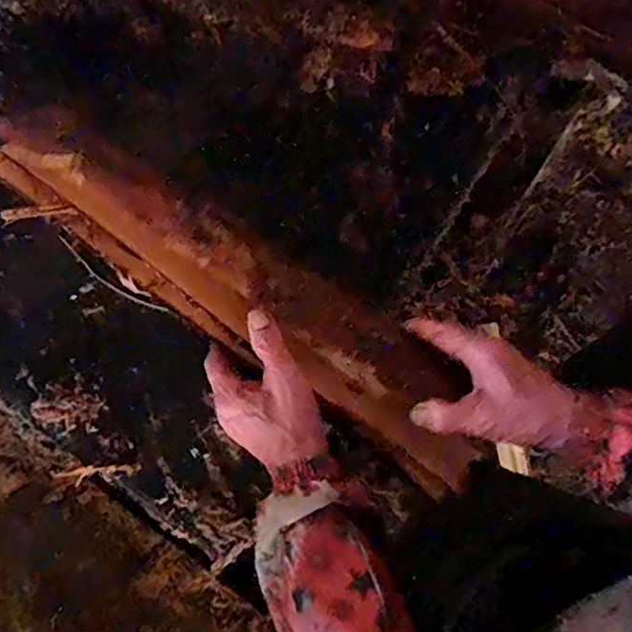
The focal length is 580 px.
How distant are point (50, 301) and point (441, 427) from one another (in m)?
0.370

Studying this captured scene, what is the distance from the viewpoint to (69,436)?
0.503 metres

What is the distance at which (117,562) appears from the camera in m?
1.339

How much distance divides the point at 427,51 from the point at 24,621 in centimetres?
138.8

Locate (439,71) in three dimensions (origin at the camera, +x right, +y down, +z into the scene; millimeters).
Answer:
(130, -258, 609)

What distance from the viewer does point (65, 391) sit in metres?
0.507

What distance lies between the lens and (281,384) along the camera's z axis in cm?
43.4

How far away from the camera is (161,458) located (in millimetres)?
500

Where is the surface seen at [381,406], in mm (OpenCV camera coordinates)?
(55, 75, 483)

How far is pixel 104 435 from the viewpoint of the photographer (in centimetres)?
50.2

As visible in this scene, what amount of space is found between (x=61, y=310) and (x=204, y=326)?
0.150 m

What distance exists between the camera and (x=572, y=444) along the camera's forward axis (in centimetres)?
40.2

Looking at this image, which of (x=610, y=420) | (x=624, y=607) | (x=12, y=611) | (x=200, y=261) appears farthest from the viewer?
(x=12, y=611)

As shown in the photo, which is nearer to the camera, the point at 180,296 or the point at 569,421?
the point at 569,421

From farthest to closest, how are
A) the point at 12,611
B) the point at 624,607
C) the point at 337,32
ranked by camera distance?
1. the point at 12,611
2. the point at 337,32
3. the point at 624,607

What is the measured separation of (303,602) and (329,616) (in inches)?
0.78

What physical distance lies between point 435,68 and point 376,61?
0.062m

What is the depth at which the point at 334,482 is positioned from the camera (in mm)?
424

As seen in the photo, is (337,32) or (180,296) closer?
(180,296)

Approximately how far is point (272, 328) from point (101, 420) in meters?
0.183

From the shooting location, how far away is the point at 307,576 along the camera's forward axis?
38.6cm

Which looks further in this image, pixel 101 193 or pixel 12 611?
pixel 12 611

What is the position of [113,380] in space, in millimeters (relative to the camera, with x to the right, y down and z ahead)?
(-183, 58, 516)
